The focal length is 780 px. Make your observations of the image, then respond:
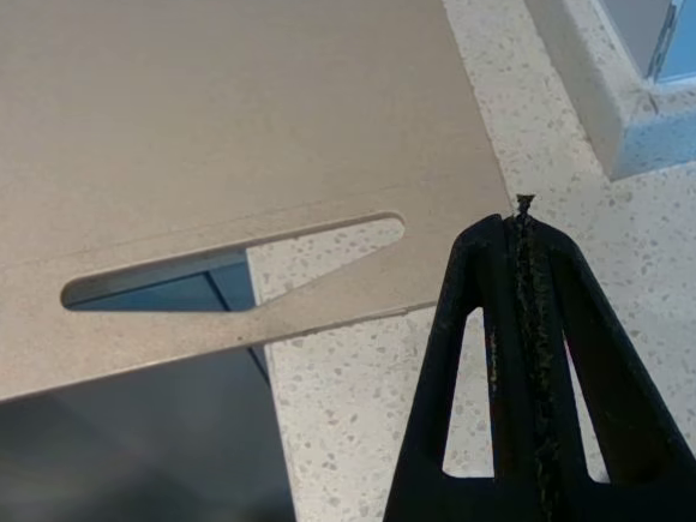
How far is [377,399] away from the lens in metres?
0.319

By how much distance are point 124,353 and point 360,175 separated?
0.131m

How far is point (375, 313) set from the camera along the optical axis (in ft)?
1.098

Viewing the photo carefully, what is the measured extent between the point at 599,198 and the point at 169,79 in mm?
224

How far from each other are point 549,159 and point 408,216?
7.5 centimetres

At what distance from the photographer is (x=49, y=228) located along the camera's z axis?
14.79 inches

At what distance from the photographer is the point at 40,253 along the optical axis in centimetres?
37.0

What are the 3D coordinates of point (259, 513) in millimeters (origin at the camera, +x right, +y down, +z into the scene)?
(-107, 313, 978)

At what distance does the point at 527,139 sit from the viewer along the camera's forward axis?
371mm

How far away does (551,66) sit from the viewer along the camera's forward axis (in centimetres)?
38.9

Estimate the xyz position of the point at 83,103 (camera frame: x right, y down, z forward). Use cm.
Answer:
(-13.1, -7.9, 40.9)

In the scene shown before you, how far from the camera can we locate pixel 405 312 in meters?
0.335

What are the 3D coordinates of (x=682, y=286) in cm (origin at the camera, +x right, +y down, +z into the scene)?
(14.7, 1.1, 32.7)

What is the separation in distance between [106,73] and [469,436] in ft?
0.864

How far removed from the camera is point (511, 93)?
384 millimetres

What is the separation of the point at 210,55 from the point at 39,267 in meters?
0.137

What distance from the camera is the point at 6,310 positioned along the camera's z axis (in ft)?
1.176

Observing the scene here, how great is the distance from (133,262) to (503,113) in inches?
7.40
